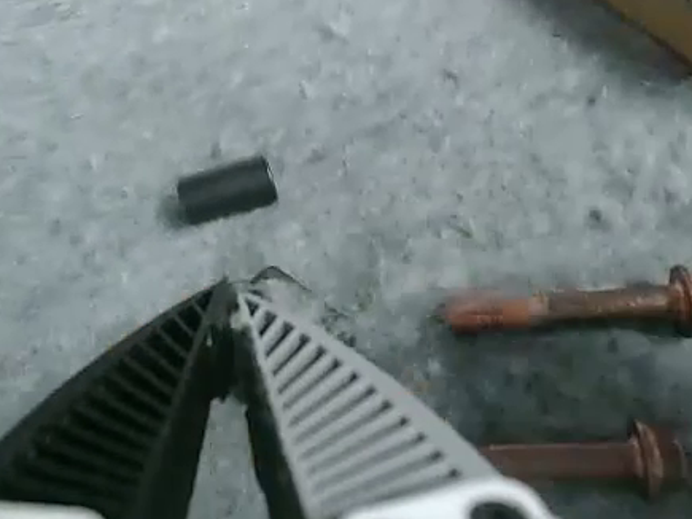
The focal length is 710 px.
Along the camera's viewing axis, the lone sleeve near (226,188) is 0.255 meters out.
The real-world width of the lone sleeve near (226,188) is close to 0.018 meters.
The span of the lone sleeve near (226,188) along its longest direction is 0.034 meters.
